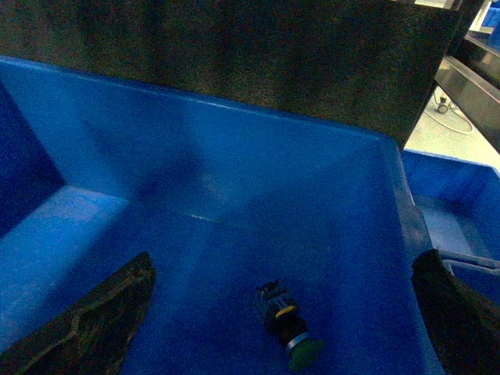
How far away is the green button at pixel (288, 326) from the hand's fingertips, in cm? Leave out the unit.
20.8

